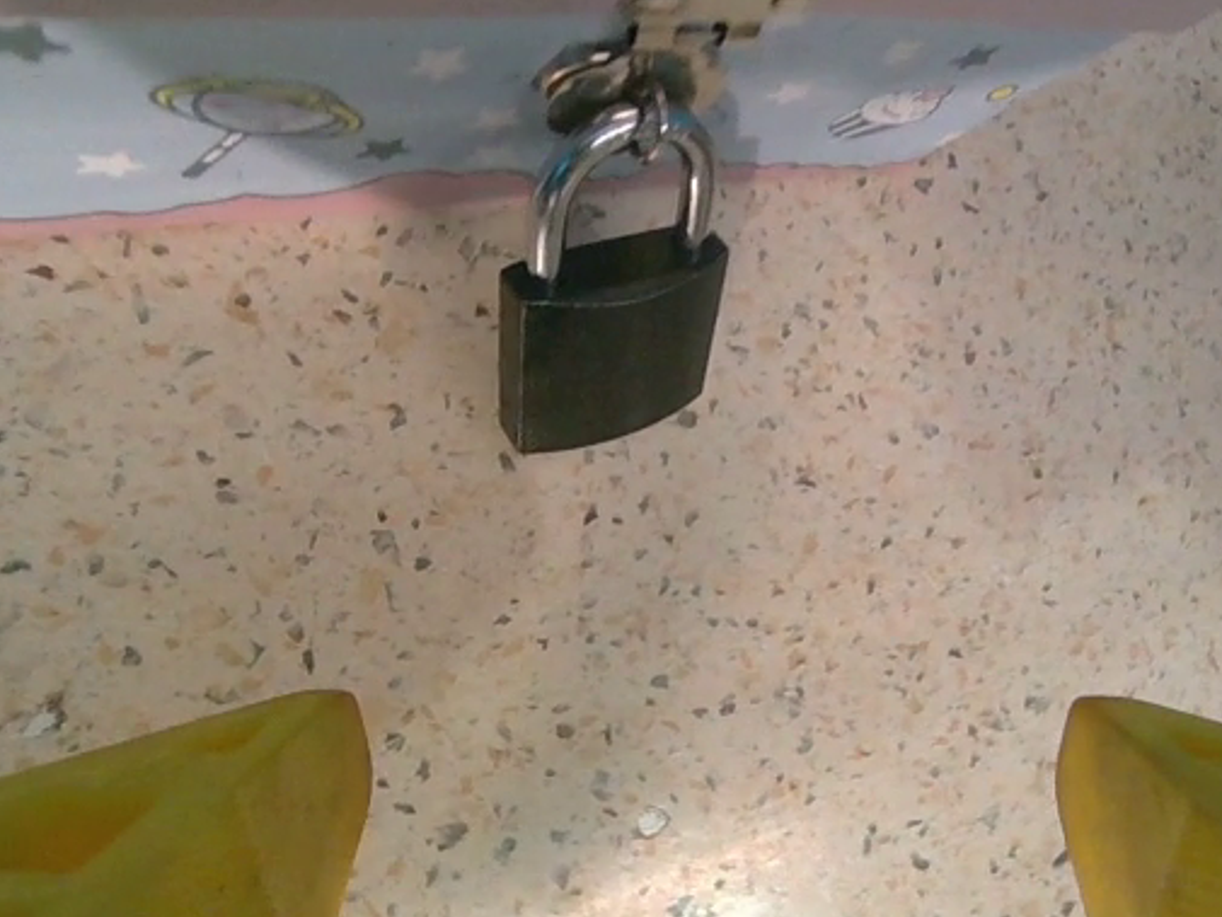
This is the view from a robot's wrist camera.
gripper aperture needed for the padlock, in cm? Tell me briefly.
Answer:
I'd estimate 3.1 cm.
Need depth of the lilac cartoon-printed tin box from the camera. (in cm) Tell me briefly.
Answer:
I'd estimate 7.5 cm.
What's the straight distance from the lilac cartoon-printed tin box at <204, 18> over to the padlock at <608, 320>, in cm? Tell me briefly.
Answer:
It's about 5.9 cm.
